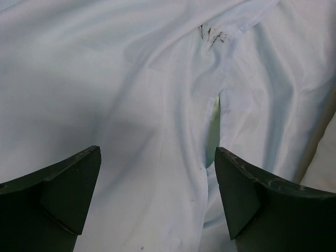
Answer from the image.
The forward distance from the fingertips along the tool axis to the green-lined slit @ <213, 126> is 11.9 cm.
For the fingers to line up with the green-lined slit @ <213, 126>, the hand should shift 7.8 cm right.
